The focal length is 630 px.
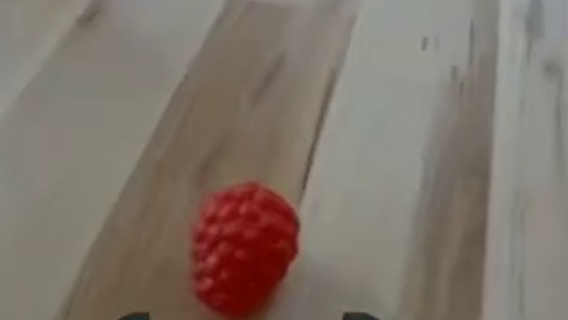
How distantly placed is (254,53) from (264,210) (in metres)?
0.084

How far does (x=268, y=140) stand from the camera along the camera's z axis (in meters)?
0.172

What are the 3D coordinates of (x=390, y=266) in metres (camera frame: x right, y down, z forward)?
(0.024, 0.024, 0.145)

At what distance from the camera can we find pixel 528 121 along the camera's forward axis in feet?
0.606

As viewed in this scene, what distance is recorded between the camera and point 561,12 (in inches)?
8.87

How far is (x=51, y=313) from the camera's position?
12.9 cm

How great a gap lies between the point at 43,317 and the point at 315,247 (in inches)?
2.49

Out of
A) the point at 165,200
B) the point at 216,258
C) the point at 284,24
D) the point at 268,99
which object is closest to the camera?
the point at 216,258

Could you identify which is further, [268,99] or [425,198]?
[268,99]

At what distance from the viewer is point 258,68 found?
0.638 ft

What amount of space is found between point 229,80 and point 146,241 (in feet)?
0.210

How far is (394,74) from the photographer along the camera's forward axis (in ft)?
0.643

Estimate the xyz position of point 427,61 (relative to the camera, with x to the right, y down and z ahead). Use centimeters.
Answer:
(4.2, -2.9, 20.2)

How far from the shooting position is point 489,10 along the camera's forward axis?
0.223 metres

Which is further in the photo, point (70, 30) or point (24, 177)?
point (70, 30)

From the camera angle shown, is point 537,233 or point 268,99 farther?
point 268,99

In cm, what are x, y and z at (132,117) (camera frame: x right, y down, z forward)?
(-4.3, -1.2, 17.5)

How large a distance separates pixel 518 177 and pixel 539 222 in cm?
1.5

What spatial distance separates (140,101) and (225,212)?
0.066 meters

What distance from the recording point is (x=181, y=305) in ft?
0.435

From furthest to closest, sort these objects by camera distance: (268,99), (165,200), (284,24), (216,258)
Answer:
1. (284,24)
2. (268,99)
3. (165,200)
4. (216,258)

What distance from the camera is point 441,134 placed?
178 mm
